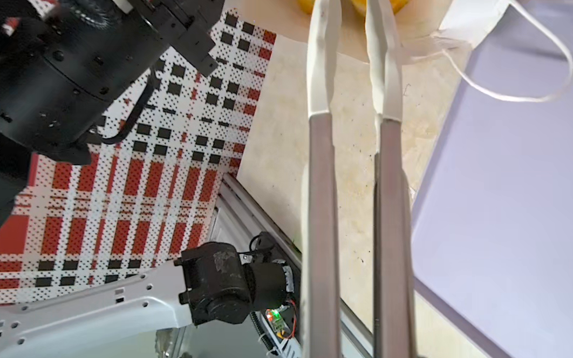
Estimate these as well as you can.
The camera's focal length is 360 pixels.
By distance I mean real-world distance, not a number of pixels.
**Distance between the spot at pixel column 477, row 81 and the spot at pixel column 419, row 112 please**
3 inches

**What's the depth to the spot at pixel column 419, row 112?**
15 inches

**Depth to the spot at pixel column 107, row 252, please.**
30 inches

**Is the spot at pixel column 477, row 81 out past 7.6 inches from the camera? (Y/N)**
Y

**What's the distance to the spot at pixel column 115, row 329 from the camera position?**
17 inches

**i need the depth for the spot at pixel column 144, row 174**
29 inches

